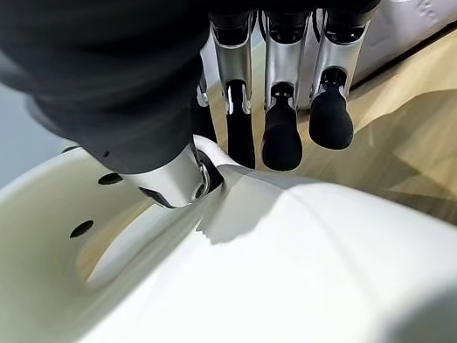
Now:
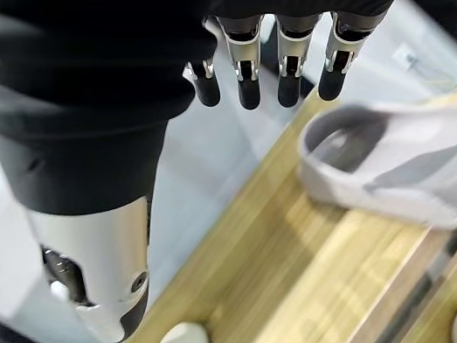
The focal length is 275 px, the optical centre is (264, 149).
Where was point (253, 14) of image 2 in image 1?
on the gripper
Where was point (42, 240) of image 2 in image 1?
on the gripper
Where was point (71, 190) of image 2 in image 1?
on the gripper
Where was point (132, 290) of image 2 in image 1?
on the gripper
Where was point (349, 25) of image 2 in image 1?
on the gripper
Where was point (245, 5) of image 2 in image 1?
on the gripper
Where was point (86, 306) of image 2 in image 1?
on the gripper
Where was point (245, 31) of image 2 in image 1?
on the gripper
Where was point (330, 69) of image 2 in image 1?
on the gripper
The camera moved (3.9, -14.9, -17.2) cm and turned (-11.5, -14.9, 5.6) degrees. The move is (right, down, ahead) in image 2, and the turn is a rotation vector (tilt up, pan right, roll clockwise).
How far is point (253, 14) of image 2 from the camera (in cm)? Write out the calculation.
Match in image 1: it moves with the camera, so can't triangulate
Estimated depth ~ 8.6 cm
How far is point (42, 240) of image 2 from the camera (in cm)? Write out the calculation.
Match in image 1: it moves with the camera, so can't triangulate
Estimated depth ~ 6.8 cm
